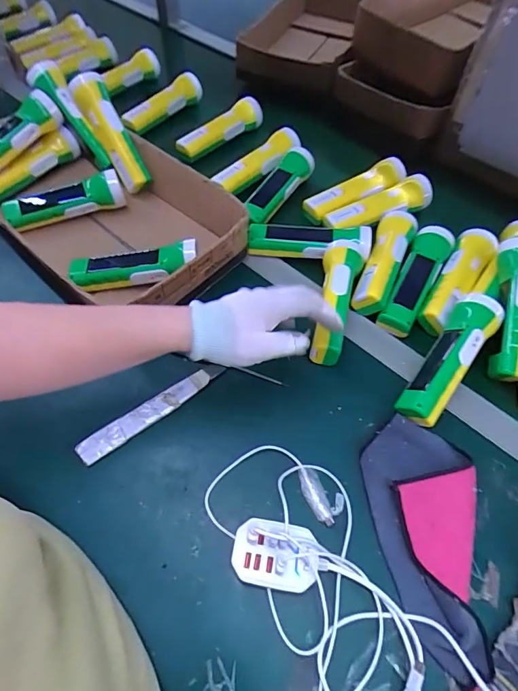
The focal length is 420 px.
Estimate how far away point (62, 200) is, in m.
0.591
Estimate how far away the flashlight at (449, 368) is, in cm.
46.4
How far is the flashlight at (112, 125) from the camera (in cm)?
63.1
